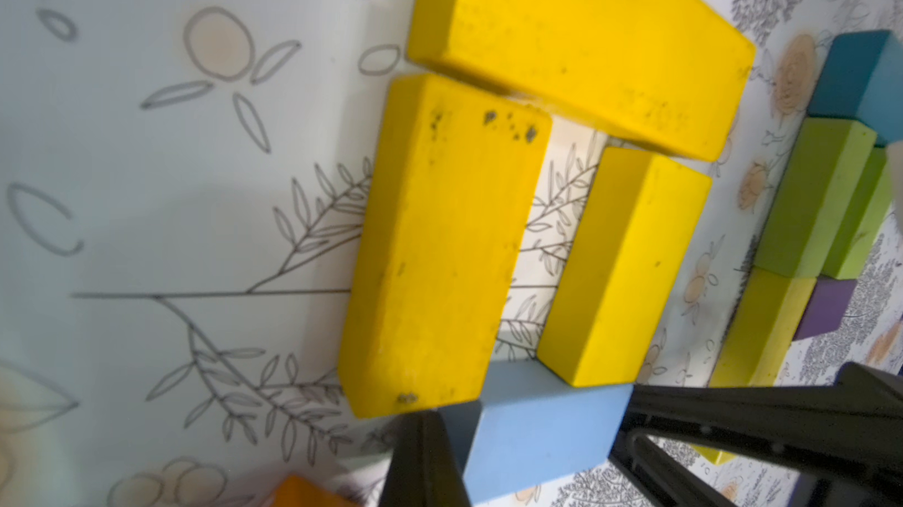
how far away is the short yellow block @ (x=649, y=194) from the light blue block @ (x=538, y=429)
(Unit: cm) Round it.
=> About 6 cm.
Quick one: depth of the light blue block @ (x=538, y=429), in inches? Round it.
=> Approximately 4 in.
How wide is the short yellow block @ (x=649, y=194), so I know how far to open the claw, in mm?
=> 32 mm wide.
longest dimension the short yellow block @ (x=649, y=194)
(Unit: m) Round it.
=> It measures roughly 0.06 m.
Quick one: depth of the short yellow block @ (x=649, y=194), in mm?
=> Approximately 92 mm.
